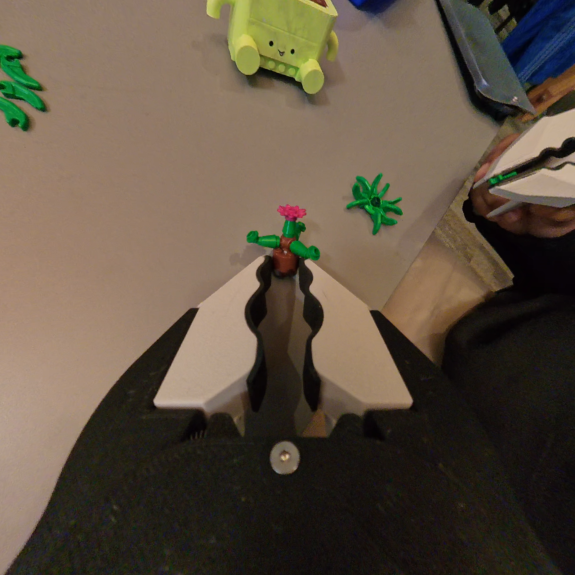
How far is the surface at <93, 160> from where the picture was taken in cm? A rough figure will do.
13 centimeters
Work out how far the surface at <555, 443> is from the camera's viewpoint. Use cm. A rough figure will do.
15 centimeters
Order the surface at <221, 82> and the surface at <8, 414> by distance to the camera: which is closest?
the surface at <8, 414>
